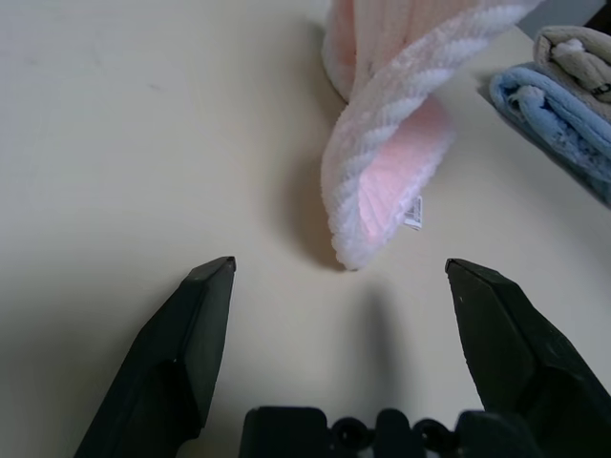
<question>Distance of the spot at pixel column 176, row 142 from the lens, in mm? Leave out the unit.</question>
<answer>158</answer>
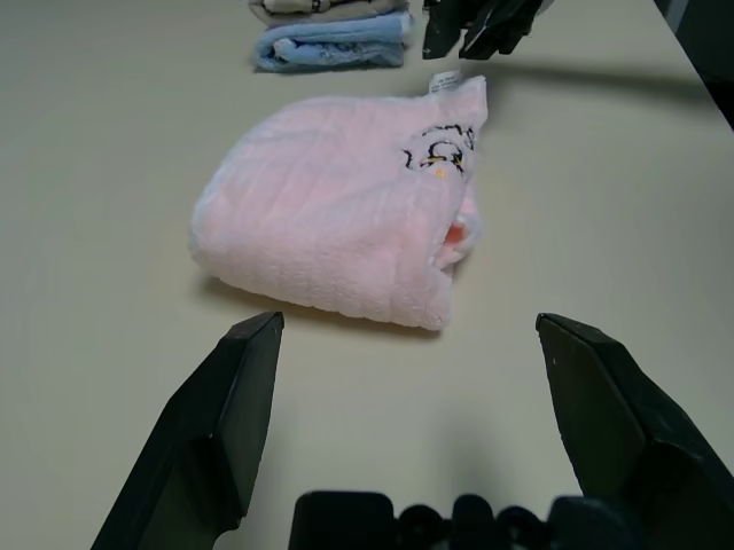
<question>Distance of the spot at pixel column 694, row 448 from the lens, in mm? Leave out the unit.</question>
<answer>69</answer>
